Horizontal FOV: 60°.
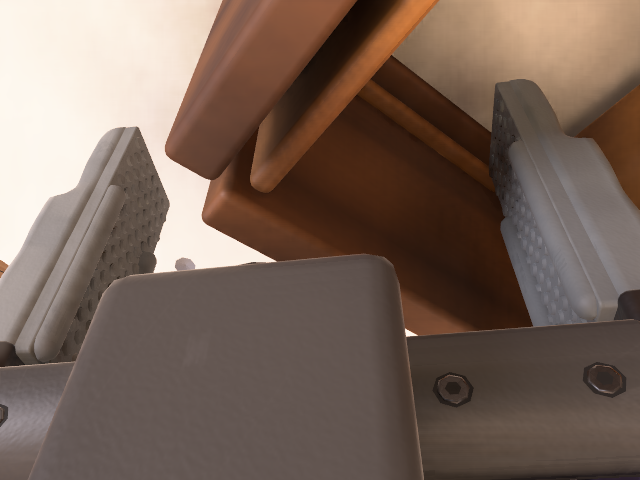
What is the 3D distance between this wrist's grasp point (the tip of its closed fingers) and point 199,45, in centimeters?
4.7

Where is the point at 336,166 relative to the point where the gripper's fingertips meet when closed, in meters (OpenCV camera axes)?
(0.004, 0.009, -0.026)

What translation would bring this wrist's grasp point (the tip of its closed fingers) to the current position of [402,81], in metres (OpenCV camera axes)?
(0.025, -0.021, 0.009)

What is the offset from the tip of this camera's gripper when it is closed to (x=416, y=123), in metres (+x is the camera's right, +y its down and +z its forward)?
(0.030, -0.010, 0.014)

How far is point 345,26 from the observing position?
0.319 ft

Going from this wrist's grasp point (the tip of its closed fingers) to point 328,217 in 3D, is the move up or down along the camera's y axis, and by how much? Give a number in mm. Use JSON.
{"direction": "down", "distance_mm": 21}

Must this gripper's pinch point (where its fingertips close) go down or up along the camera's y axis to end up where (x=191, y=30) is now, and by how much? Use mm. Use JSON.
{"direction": "up", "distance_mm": 34}

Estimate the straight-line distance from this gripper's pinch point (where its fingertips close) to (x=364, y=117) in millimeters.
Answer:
16

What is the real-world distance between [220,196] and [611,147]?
11.7 cm

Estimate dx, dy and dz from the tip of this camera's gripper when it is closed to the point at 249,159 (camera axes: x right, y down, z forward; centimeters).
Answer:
(-1.3, 1.0, -4.7)

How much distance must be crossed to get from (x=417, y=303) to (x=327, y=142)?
4.5 centimetres

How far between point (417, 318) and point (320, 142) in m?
0.047

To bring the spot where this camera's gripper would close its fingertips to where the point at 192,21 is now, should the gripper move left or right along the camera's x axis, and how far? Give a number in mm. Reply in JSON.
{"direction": "left", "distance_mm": 36}

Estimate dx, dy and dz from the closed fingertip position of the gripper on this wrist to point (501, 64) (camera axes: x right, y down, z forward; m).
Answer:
(0.054, -0.026, 0.008)

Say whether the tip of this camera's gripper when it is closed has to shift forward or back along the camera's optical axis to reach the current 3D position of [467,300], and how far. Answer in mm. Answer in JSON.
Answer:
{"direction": "back", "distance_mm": 25}

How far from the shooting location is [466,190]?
0.574 ft

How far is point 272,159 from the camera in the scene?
99 millimetres

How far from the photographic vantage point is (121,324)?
0.054 meters

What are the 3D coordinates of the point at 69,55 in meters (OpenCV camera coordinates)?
(-0.074, -0.055, 0.165)

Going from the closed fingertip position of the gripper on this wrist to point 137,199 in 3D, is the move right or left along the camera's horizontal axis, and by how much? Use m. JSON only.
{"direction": "left", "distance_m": 0.048}
